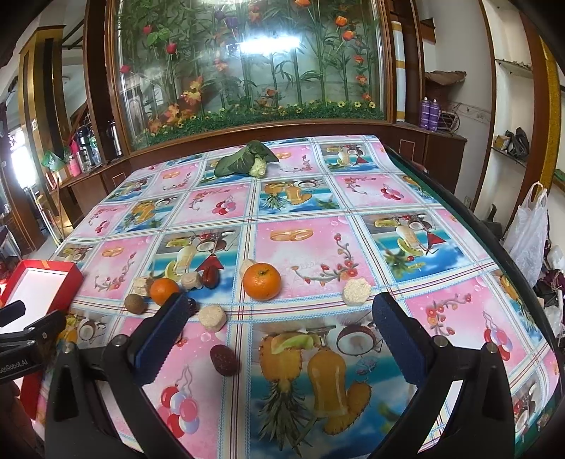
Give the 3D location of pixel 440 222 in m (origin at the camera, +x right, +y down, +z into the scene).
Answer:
(0.243, -0.016, 0.265)

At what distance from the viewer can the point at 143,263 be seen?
25.2cm

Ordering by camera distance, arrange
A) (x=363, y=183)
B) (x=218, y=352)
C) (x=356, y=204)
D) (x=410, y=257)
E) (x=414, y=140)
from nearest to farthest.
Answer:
(x=218, y=352) → (x=410, y=257) → (x=356, y=204) → (x=363, y=183) → (x=414, y=140)

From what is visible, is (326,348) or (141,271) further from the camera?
(141,271)

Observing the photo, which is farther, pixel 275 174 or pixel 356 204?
pixel 275 174

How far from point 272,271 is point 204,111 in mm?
1325

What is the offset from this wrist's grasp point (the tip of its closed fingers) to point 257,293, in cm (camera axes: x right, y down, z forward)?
(-2.0, 1.6, 5.7)

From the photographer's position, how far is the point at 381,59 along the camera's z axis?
3.051 ft

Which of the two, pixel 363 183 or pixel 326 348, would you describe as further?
pixel 363 183

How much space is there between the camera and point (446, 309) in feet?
0.513

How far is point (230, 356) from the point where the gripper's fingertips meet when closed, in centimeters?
6.8

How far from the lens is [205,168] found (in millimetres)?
504

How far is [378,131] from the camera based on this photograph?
1.141m

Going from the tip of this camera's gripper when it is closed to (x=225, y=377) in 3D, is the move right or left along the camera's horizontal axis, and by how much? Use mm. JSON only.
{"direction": "left", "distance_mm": 43}

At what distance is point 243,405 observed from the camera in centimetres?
11.8

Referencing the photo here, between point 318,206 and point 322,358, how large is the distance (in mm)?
229

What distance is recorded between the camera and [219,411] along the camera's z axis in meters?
0.113

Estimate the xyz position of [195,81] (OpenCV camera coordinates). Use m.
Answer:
(-0.511, -0.914, 1.006)

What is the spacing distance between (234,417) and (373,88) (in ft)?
5.122

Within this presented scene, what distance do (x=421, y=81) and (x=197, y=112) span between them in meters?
1.471

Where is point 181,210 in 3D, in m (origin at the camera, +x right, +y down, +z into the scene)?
(-0.175, -0.040, 0.359)

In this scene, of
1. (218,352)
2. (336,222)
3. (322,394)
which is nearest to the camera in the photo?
(322,394)

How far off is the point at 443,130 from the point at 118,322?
1.712 m

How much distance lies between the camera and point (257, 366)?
5.70 inches

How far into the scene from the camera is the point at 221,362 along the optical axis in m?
0.135

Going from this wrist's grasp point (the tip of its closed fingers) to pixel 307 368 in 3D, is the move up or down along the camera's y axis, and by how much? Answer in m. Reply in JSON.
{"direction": "down", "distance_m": 0.065}

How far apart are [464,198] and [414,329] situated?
5.967 feet
